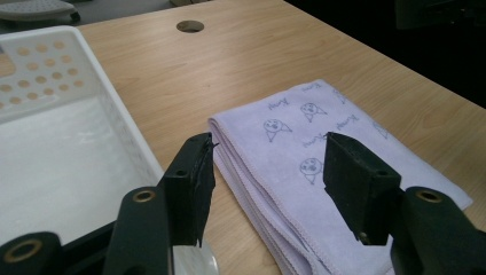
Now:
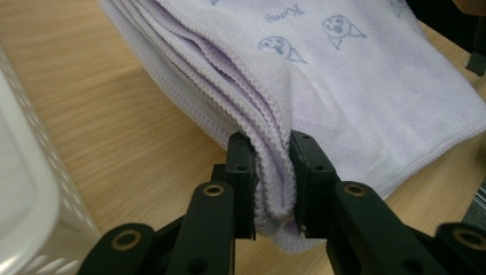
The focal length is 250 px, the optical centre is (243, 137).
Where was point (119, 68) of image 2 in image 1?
hidden
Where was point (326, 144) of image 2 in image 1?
hidden
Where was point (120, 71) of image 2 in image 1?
hidden
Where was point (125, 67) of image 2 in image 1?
hidden
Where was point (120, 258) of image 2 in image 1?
on the gripper
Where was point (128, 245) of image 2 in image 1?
on the gripper
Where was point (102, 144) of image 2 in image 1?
hidden
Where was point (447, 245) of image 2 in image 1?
on the gripper
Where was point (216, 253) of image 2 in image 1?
on the gripper
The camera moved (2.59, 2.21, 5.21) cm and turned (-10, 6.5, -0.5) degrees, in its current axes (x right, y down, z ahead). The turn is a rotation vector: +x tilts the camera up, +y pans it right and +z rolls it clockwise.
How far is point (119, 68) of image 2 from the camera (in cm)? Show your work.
Match in image 1: hidden, so can't triangulate
Estimated depth ≈ 20.5 cm
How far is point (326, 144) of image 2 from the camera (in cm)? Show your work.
Match in image 1: hidden, so can't triangulate
Estimated depth ≈ 11.4 cm
